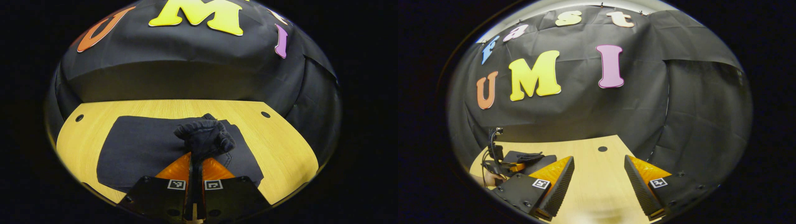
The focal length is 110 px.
**Question:** Can you see whether the spot at pixel [591, 48] or the spot at pixel [530, 135] is farther from the camera?
**Answer:** the spot at pixel [530, 135]

**Question:** Can you see whether the spot at pixel [597, 89] or the spot at pixel [661, 135] is farther from the camera?
**Answer:** the spot at pixel [661, 135]

**Question:** please estimate depth for the spot at pixel [608, 117]
**Answer:** roughly 700 mm

**Question:** How far apart are the spot at pixel [597, 89] and the spot at pixel [542, 128] in real space, point to point?
**Answer:** roughly 471 mm

**Question:** Tell me the distance from the viewpoint to the spot at pixel [542, 128].
**Answer:** roughly 618 mm

**Question:** How far from the camera would you say the spot at pixel [664, 158] is?
**Answer:** roughly 692 mm

**Question:** What is the Euclidean distance between the spot at pixel [608, 117] and the spot at pixel [664, 158]?
**Answer:** roughly 697 mm

**Question:** how far between the spot at pixel [661, 135] and the spot at pixel [591, 48]
**Answer:** roughly 939 mm

